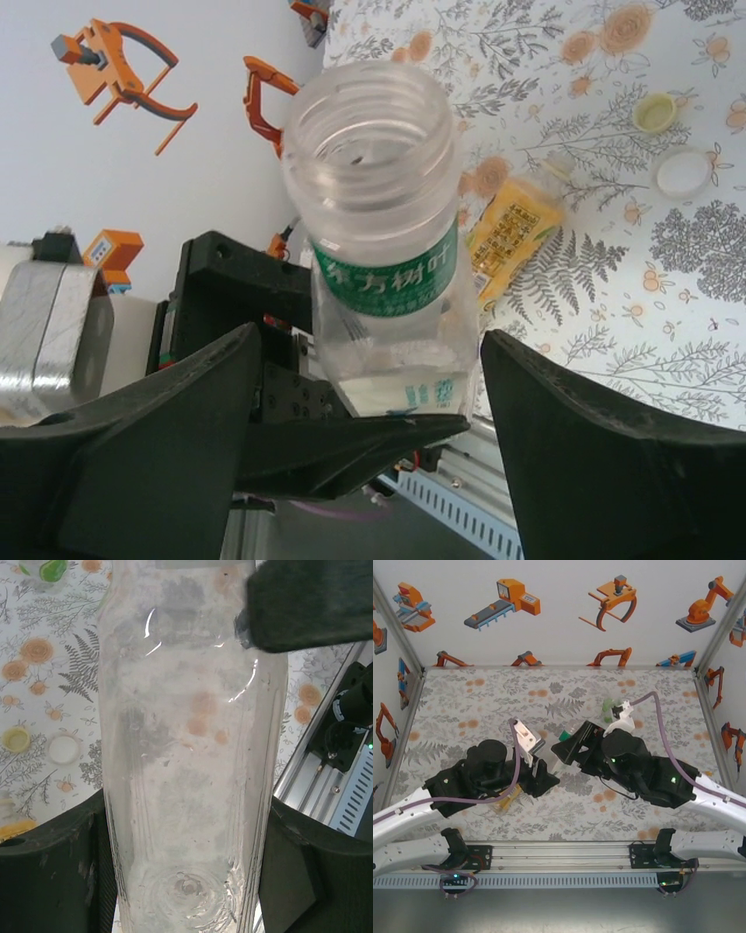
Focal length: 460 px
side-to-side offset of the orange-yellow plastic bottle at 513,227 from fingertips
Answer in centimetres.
Right by 12.3cm.

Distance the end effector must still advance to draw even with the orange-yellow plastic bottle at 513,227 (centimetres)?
Around 21.5cm.

